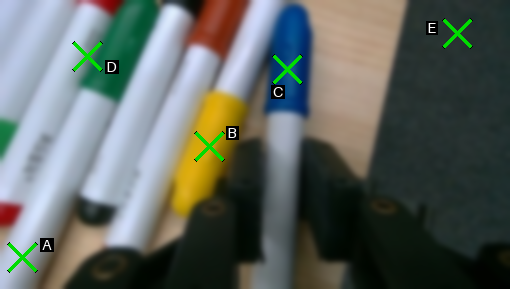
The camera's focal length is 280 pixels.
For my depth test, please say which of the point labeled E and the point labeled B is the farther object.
The point labeled E
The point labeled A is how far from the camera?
Around 99 mm
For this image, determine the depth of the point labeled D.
Around 111 mm
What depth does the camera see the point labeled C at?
Around 93 mm
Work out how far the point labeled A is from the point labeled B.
Around 75 mm
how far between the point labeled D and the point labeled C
Around 80 mm
